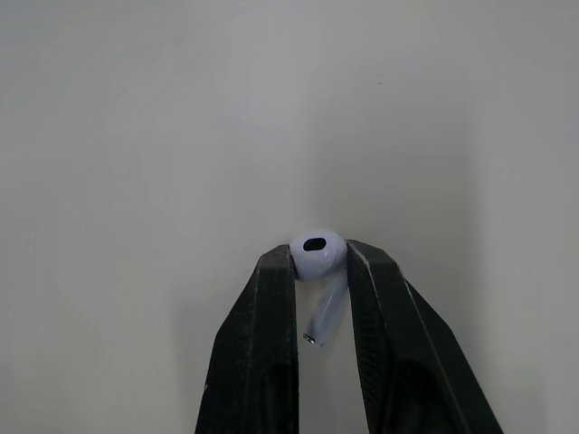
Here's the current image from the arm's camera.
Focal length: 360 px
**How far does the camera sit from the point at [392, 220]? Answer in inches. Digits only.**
4.2

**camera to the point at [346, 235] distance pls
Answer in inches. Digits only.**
4.2

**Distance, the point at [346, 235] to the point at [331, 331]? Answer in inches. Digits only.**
1.2

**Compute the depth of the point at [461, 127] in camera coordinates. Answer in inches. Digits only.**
4.2

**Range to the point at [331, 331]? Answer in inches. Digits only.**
4.1

